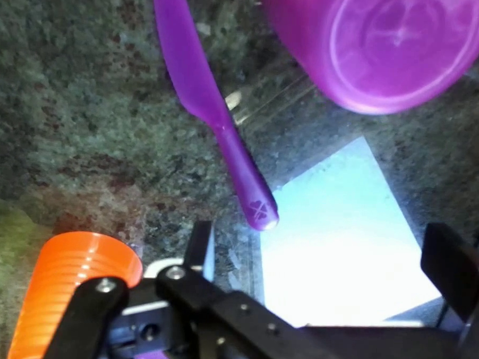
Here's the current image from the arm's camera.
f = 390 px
The picture puts the translucent purple plastic knife at a depth of 21cm.
